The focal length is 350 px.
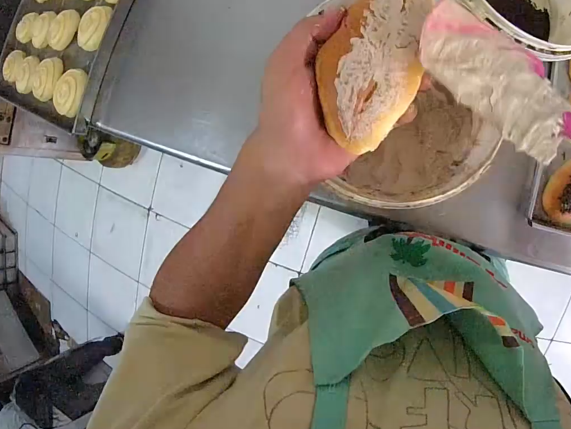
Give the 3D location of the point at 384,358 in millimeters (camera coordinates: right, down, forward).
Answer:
(69, 109, 236)

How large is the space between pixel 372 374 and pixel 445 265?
157 mm

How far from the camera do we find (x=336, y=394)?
0.666 feet

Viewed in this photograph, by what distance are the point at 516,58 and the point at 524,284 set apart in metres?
1.31

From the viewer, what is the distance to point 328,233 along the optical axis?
1.41m

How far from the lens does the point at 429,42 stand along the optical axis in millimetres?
171

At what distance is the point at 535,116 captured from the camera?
161 millimetres

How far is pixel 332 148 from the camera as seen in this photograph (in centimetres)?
24.0

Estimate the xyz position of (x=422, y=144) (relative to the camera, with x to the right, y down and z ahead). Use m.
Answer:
(0.160, -0.081, 0.377)

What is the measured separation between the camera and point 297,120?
0.743ft

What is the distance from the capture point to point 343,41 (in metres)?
0.20

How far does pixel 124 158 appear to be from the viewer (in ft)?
5.10

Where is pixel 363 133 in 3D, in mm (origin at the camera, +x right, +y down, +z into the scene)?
(50, -53, 217)

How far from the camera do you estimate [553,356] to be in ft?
3.79
